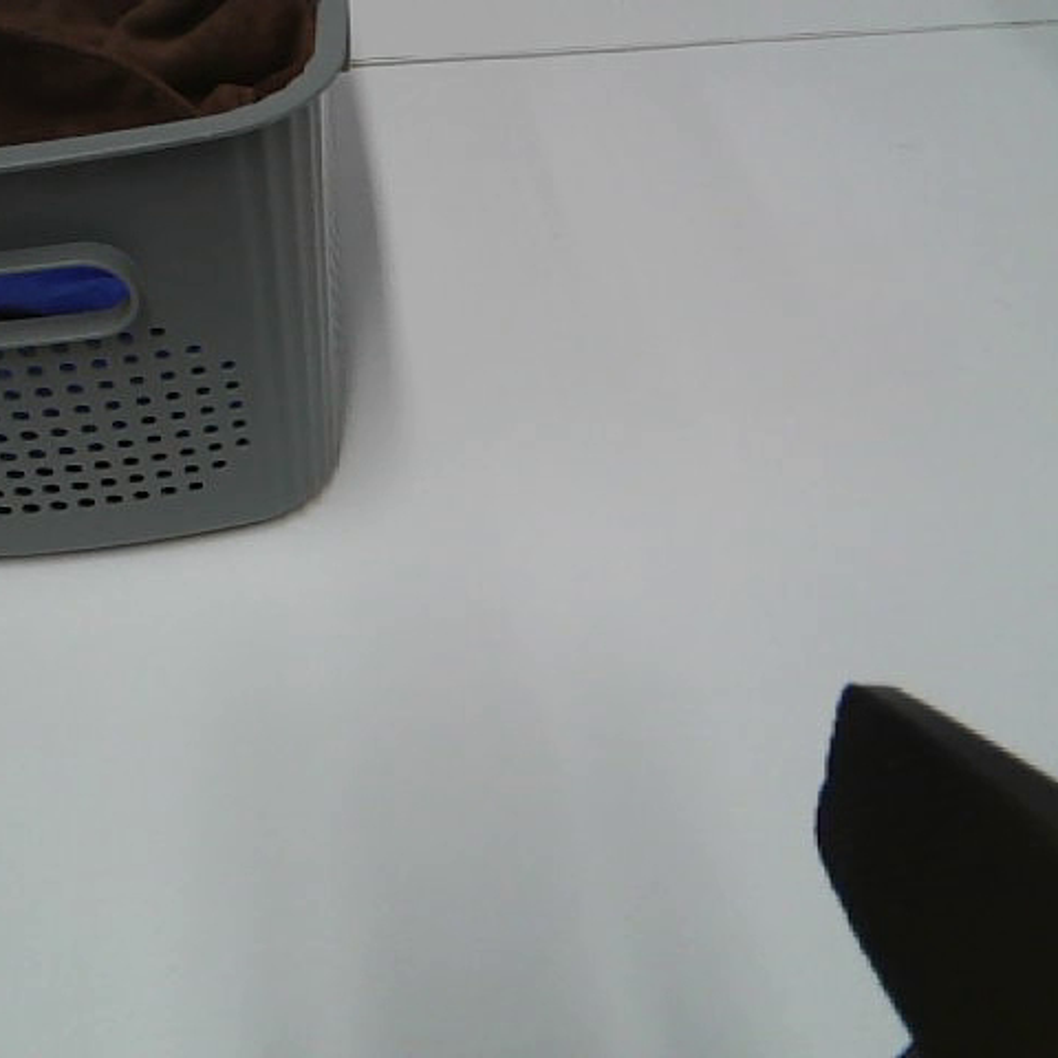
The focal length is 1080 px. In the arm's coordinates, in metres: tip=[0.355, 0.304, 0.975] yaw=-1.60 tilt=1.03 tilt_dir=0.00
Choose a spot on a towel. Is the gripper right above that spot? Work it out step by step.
Towel: at (67, 67)
Where the gripper would land: below the image
Gap right in the image ≈ -0.142 m
Gap up in the image ≈ 0.379 m
Image right, in the arm's axes = (cos(yaw), sin(yaw)) = (cos(-1.60), sin(-1.60)) = (-0.029, -1.000)
Image up, in the arm's axes = (-sin(yaw), cos(yaw)) = (1.000, -0.029)
Move = gap right × image right + gap up × image up = -0.142 × (-0.029, -1.000) + 0.379 × (1.000, -0.029) = (0.383, 0.131) m
Target = tip + move = (0.355, 0.304) + (0.383, 0.131) = (0.738, 0.435) m
Distance to move = √(0.383² + 0.131²) = 0.405 m
Lined up (within 0.02 m)? 0.405 ≥ 0.02, so no
